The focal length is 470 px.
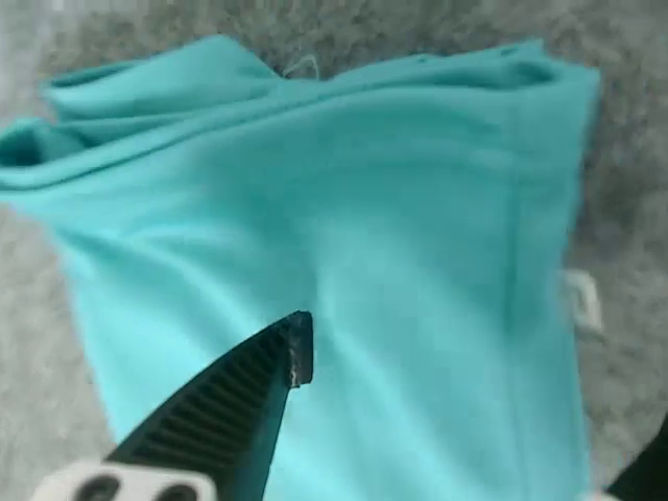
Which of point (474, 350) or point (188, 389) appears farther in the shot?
point (474, 350)

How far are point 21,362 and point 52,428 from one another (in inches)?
1.16

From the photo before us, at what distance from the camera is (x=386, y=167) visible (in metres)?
0.127

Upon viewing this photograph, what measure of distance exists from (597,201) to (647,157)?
17 millimetres

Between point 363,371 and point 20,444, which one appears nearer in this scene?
point 363,371

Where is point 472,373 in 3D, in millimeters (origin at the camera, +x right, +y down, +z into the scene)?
(37, 36, 137)

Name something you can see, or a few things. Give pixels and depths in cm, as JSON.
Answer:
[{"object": "small white tag", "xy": [579, 297], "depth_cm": 13.9}]

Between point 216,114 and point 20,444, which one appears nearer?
point 216,114

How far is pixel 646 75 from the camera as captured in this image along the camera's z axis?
4.74 inches

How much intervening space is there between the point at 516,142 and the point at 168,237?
10.2 cm

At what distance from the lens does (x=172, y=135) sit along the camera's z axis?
0.129m

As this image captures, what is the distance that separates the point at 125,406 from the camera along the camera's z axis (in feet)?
0.533

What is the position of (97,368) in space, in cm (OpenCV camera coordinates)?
(-8.6, 4.1, 16.5)

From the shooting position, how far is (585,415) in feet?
0.487

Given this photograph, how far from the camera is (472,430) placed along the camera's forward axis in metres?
0.141

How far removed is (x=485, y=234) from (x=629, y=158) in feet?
0.143

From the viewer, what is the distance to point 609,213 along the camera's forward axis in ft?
0.431

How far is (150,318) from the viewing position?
5.92 inches
